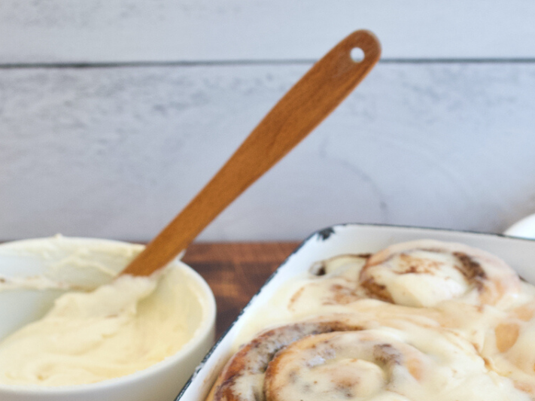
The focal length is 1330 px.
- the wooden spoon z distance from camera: 618 millimetres.
